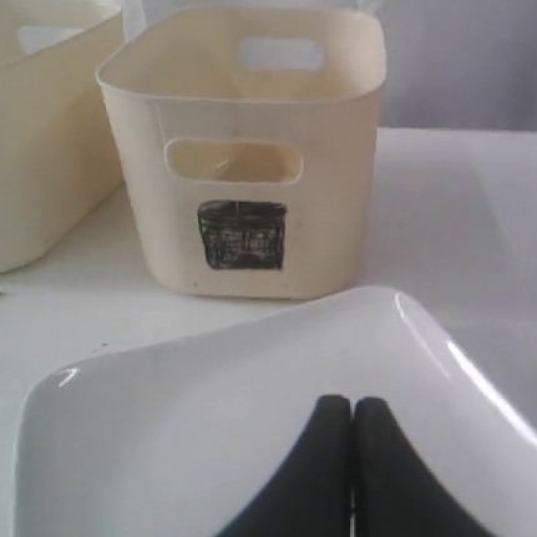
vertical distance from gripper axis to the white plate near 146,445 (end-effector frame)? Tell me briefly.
Just 4.8 inches down.

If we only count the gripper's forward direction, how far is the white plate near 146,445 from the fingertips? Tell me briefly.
Looks like 6.5 inches.

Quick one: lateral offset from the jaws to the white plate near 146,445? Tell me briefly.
4.0 inches left, roughly.

